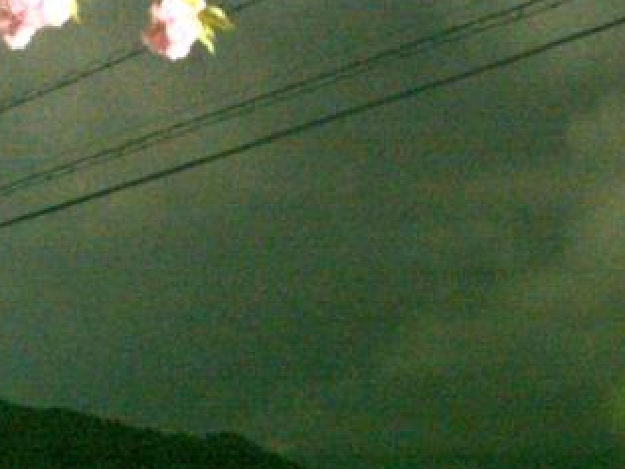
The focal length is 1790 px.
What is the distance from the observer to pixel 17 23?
209 inches

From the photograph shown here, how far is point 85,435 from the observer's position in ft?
248

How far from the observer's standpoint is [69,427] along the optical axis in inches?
3066

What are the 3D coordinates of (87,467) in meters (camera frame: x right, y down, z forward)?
(-9.22, 9.59, 73.08)

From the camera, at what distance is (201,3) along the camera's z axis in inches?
206

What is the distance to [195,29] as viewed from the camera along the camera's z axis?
17.2 ft

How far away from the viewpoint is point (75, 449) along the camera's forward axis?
245 feet

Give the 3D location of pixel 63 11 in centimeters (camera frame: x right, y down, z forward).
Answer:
(-73, -66, 529)

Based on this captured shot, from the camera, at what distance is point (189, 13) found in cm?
521

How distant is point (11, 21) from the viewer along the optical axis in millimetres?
5296

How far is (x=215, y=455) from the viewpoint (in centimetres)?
6479
